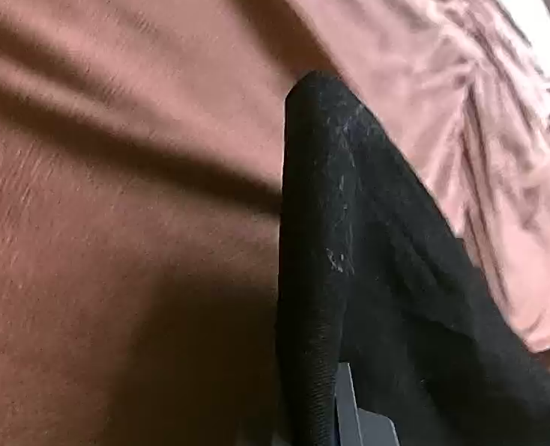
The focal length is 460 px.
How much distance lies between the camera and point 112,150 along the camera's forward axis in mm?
169

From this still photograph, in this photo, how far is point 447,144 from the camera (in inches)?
14.73

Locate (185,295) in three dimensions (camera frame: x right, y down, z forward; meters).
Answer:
(-0.034, 0.027, 0.172)

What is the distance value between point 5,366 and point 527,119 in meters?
0.628

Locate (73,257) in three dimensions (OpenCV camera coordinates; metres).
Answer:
(-0.070, 0.011, 0.148)

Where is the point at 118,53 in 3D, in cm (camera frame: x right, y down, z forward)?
(-6.9, -7.4, 18.4)

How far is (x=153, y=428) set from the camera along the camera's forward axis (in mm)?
144

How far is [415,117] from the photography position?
1.159 feet

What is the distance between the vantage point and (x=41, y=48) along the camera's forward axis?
6.19 inches

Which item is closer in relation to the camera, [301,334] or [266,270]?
[301,334]

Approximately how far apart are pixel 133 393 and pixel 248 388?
4.9cm

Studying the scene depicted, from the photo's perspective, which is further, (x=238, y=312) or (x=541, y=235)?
(x=541, y=235)

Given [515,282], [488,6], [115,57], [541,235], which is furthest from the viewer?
[488,6]

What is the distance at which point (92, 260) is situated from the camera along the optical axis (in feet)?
0.499

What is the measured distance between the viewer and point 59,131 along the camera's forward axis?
15.7 centimetres

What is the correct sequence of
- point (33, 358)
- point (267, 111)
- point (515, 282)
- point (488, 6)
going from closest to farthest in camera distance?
point (33, 358) → point (267, 111) → point (515, 282) → point (488, 6)

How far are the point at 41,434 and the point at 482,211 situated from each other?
38.0 centimetres

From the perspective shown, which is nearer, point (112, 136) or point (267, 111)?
point (112, 136)

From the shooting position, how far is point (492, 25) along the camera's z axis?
0.604 meters

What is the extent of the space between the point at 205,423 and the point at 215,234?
0.076 metres

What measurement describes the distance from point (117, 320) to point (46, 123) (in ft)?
0.252

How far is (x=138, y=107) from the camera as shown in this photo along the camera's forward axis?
17.8 cm
